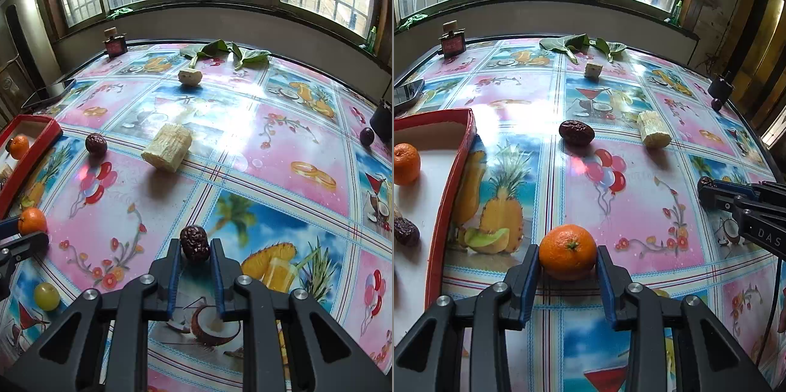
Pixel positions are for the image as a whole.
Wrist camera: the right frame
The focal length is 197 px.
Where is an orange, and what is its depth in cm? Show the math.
Pixel: (568, 251)
Endpoints: (539, 254), (596, 248)
Size in pixels = sqrt((596 - 539)^2 + (254 - 248)^2) = 57 px
Real size: about 3.2 cm
Depth = focal length * real size / size in pixels = 197 * 3.2 / 57 = 11.1 cm
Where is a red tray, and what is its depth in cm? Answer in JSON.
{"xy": [455, 175], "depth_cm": 12.2}
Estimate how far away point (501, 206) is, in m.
0.14
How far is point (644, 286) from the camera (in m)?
0.08
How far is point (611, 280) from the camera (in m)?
0.08
